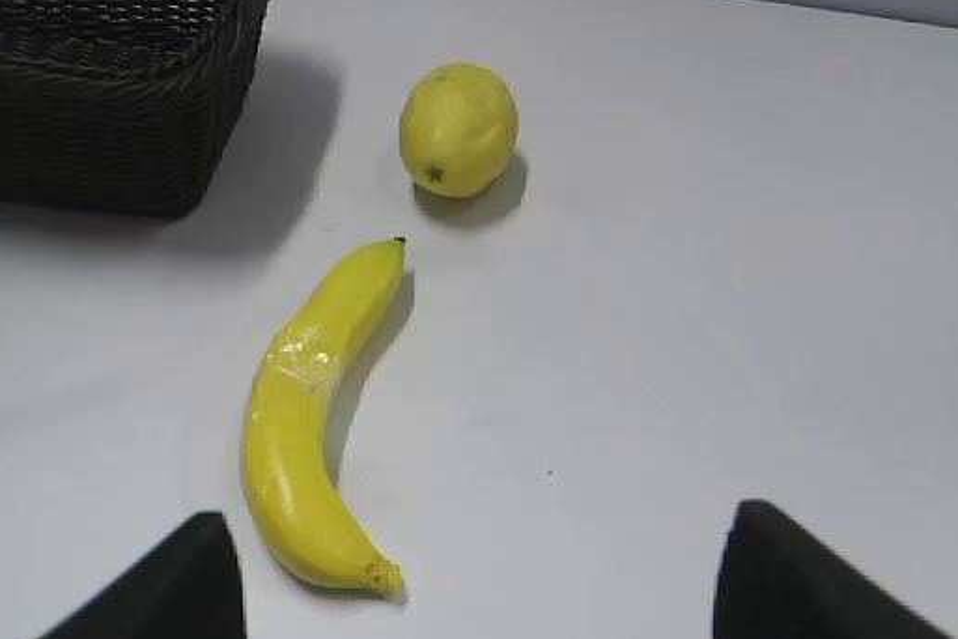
Give the vertical distance between the gripper's pointing direction and the lemon at column 462, row 127 in the hand-mounted camera view. In millimeters, please. Count down as positive.
-4
Tell me the sideways distance I'd have to cover to line up with the banana at column 312, row 426. In millimeters, please. Use signs: + is right.
-67
distance left right from fingers to the lemon at column 462, row 127 in millimeters? Use signs: + is right.
-5
If the hand keeps moving straight where it points, how far until the fingertips are level with the lemon at column 462, row 127 in millimeters?
367
how much further forward from the gripper tips to the banana at column 312, row 426
In millimeters, please.
238
